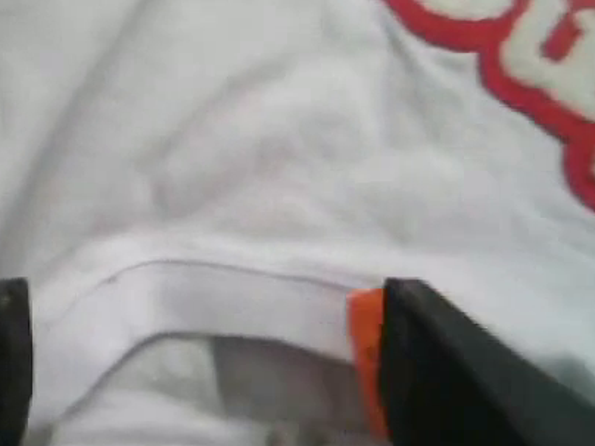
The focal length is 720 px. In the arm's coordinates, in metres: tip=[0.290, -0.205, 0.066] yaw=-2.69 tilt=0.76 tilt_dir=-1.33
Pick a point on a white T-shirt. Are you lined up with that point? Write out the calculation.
White T-shirt: pixel (239, 71)
Spot straight below the gripper: (146, 370)
Error right in the image ≈ 0.028 m
Error up in the image ≈ 0.095 m
Image right, in the arm's axes = (cos(yaw), sin(yaw)) = (cos(-2.69), sin(-2.69)) = (-0.900, -0.436)
Image up, in the arm's axes = (-sin(yaw), cos(yaw)) = (0.436, -0.900)
Move = error right × image right + error up × image up = 0.028 × (-0.900, -0.436) + 0.095 × (0.436, -0.900) = (0.016, -0.098) m
New position = tip + move = (0.290, -0.205) + (0.016, -0.098) = (0.306, -0.303) m
Length of the move = √(0.016² + (-0.098)²) = 0.099 m
Lined up (within 0.02 m)? 0.099 ≥ 0.02, so no
